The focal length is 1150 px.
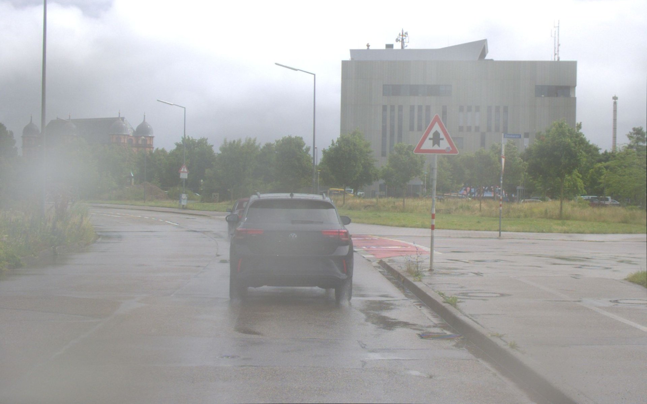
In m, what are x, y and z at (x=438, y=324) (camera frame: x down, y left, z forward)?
(1.58, -1.48, 14.50)

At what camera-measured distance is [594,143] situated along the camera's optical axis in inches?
2700

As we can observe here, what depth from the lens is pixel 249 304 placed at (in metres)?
15.7

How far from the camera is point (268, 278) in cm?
1556

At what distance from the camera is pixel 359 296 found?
15.6 meters

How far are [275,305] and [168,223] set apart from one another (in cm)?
182

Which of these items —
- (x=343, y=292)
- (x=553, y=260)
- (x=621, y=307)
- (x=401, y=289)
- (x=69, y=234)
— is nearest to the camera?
(x=621, y=307)

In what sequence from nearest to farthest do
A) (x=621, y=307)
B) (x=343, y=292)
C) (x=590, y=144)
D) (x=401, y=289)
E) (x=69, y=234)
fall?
(x=621, y=307) < (x=343, y=292) < (x=401, y=289) < (x=69, y=234) < (x=590, y=144)

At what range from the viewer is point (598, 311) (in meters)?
14.4

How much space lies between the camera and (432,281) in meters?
18.7

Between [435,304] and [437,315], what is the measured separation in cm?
123

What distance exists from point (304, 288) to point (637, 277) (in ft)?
21.9

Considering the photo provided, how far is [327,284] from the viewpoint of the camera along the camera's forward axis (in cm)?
1557

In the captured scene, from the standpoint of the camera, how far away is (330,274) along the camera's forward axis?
1560cm

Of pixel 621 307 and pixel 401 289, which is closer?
pixel 621 307

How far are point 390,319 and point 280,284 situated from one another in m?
1.55

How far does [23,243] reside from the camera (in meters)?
25.1

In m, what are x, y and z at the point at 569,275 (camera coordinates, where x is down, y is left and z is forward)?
(1.38, -4.46, 20.77)

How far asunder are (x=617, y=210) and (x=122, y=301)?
5383 centimetres

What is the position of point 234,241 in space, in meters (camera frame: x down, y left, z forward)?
(0.58, 1.17, 15.50)

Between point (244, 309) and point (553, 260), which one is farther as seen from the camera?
point (553, 260)

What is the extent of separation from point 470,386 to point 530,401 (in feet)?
2.08
